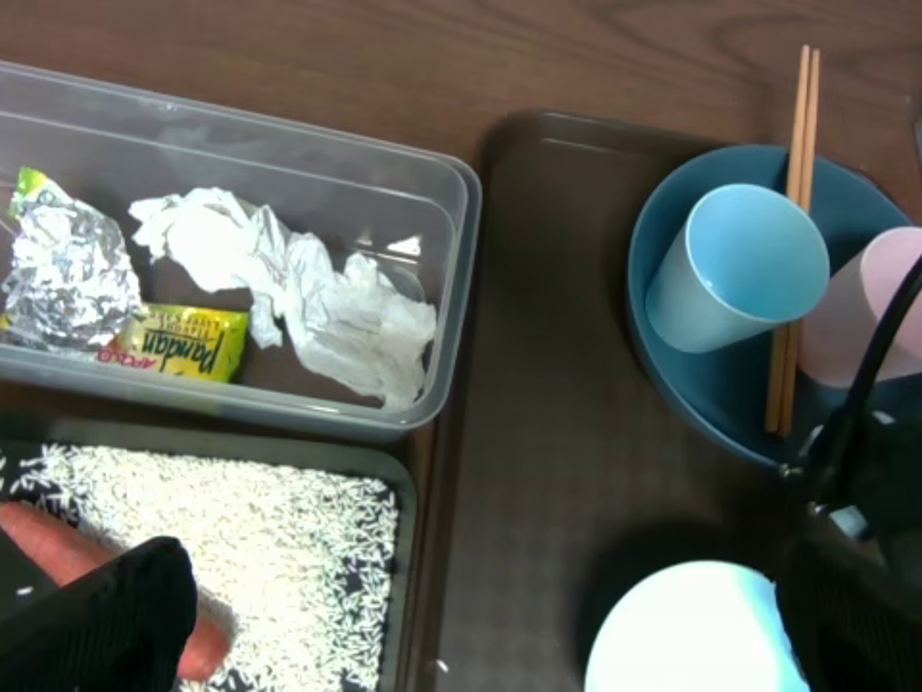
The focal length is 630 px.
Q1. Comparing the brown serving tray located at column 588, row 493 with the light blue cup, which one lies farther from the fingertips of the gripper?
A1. the light blue cup

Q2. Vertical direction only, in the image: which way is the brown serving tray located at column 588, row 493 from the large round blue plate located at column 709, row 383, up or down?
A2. down

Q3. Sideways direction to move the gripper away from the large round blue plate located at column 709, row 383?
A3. left

